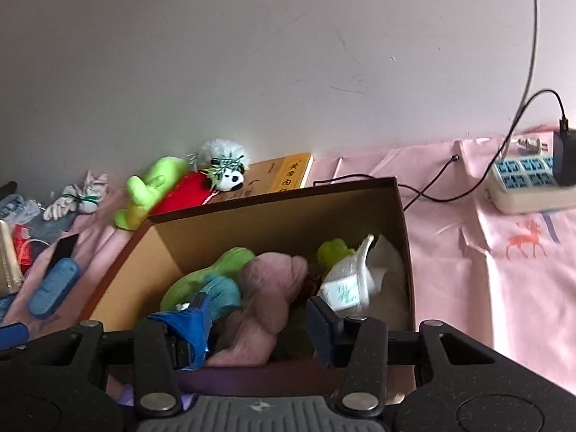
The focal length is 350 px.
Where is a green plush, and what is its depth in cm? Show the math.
Position in the image: (229, 257)
Opposite edges: (160, 307), (253, 252)
Apparent size = sqrt((253 - 160)**2 + (307 - 252)**2) = 108 px
True size ~ 12.4 cm
Depth = focal length * true size / apparent size = 350 * 12.4 / 108 = 40.2 cm
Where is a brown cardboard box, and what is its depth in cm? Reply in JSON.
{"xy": [173, 244], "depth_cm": 45.9}
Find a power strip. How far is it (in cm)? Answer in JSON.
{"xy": [522, 186], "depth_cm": 34.8}
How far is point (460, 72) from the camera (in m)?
0.475
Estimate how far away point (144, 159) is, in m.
0.779
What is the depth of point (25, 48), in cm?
66.7
